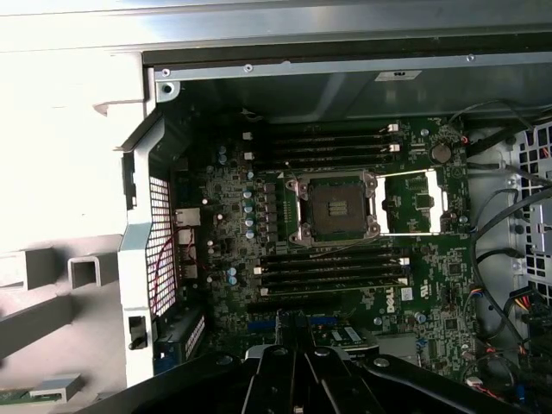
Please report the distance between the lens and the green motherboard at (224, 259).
353 mm
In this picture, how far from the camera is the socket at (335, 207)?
356 mm
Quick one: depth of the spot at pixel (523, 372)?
336 mm
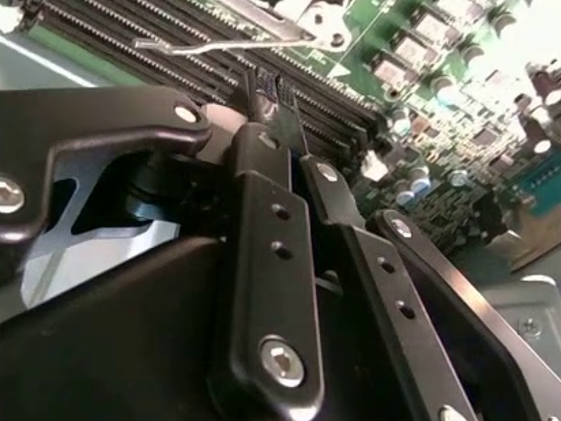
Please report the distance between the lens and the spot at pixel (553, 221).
234 mm
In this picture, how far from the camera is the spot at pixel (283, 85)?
170 mm
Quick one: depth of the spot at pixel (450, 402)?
80 mm
